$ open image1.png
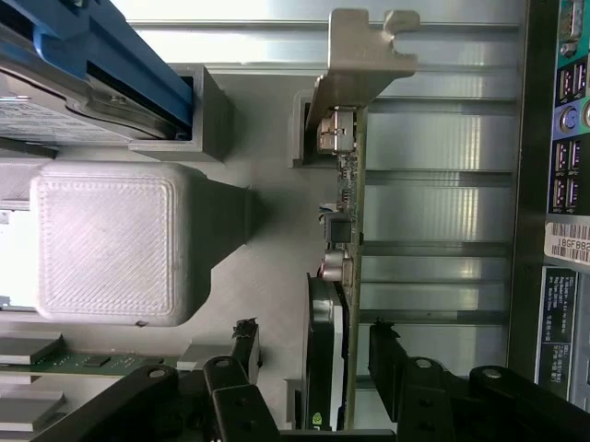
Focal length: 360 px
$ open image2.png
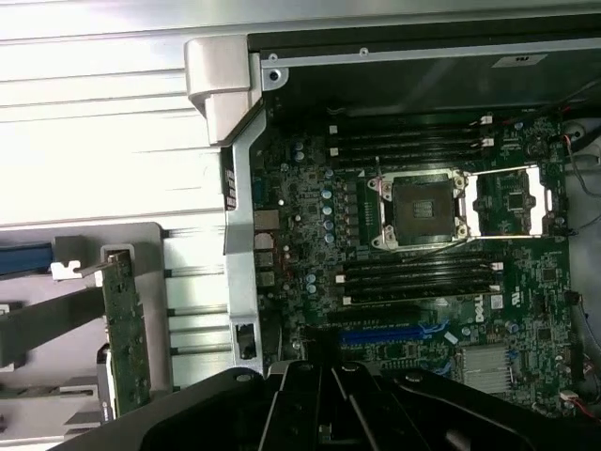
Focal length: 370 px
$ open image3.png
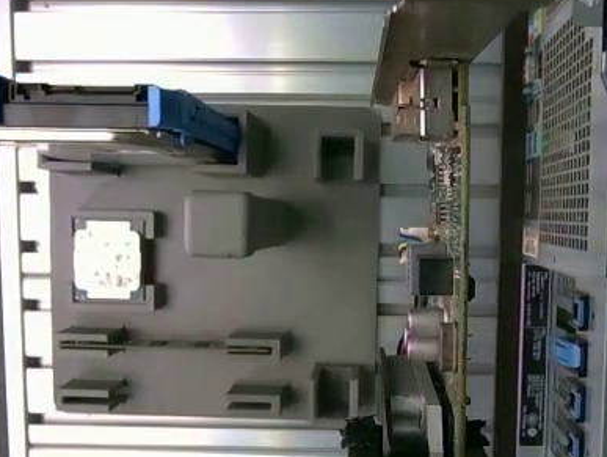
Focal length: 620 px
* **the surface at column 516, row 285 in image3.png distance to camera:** 380 mm.
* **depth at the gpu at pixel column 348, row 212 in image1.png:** 131 mm.
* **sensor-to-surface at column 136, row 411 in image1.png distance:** 84 mm.
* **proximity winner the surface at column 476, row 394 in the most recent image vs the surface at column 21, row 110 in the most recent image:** The surface at column 21, row 110 in the most recent image.
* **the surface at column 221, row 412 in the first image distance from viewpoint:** 78 mm.
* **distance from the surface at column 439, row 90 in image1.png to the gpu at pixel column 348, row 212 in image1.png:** 113 mm.
